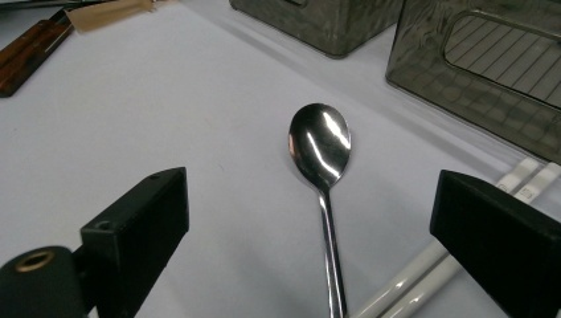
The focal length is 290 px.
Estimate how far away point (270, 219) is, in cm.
14.8
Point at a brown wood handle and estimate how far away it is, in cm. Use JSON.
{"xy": [16, 70], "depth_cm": 23.2}
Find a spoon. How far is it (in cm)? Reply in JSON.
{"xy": [318, 135], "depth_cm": 16.4}
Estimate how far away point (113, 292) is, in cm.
5.9
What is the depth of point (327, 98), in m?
0.201
